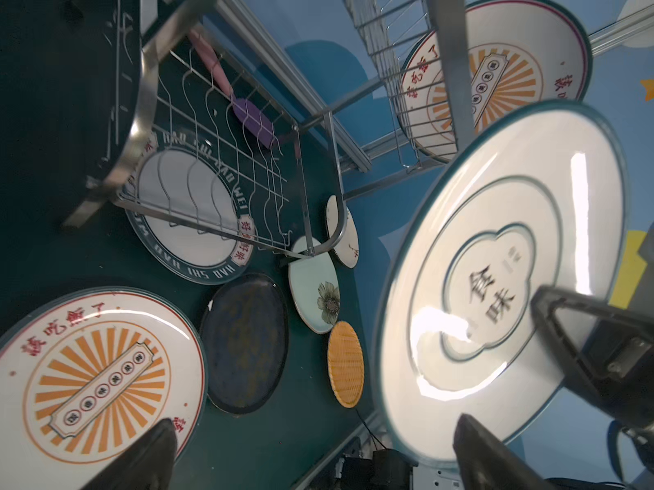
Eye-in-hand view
(1) With the spot at pixel (x=9, y=255) as zero, what's the depth of the spot at pixel (x=273, y=153), in millimetres? Answer in JSON.
Solution: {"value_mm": 369}
(2) For this photo, is the spot at pixel (x=95, y=391) or the spot at pixel (x=304, y=29) closer to the camera? Answer in JSON.
Solution: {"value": "spot at pixel (x=95, y=391)"}
(3) delta depth the spot at pixel (x=604, y=59) vs the spot at pixel (x=175, y=308), in millimetres? Answer in JSON.
Solution: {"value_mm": 404}
(4) How far is it from the spot at pixel (x=304, y=29) over to the spot at pixel (x=273, y=153), in millimetres? Answer in JSON.
Solution: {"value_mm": 209}
(5) distance camera the spot at pixel (x=6, y=67)
(Unit: millimetres) Answer in JSON.
Solution: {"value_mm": 242}
(6) what is distance between the spot at pixel (x=95, y=391) and the spot at pixel (x=604, y=59)
(Unit: millimetres) Answer in JSON.
Solution: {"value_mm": 1082}
